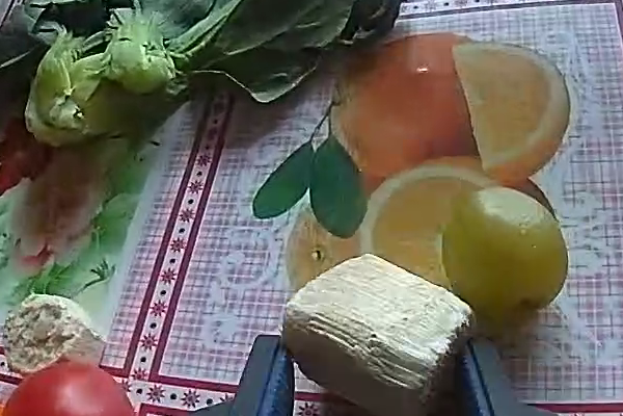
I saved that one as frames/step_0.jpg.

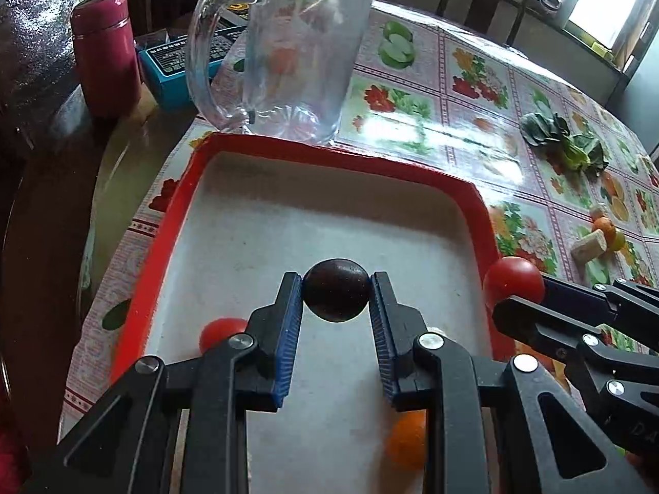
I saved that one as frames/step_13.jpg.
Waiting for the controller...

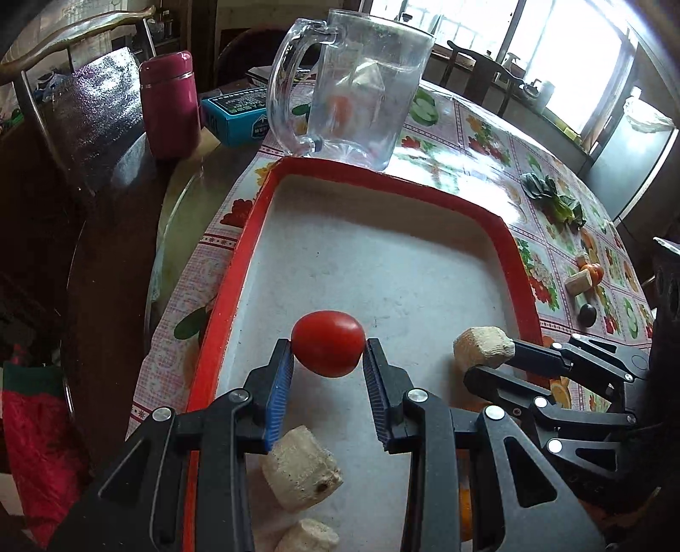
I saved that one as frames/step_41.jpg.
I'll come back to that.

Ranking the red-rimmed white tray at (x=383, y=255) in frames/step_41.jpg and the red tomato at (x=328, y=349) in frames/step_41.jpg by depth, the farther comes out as the red-rimmed white tray.
